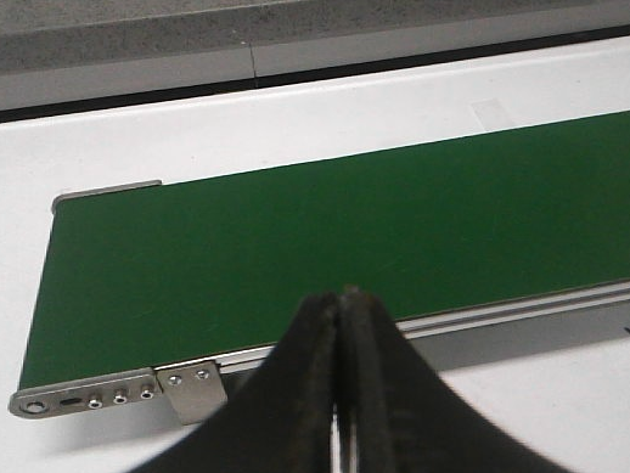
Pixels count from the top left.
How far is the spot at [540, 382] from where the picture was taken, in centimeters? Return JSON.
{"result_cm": 39.6}
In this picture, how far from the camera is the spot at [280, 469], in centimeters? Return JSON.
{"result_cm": 6.5}
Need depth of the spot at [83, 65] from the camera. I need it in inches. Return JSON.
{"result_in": 23.0}
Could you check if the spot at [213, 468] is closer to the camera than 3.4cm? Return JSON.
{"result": false}
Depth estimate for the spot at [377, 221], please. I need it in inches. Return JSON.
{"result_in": 16.0}
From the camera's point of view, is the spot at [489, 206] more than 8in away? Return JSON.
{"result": true}
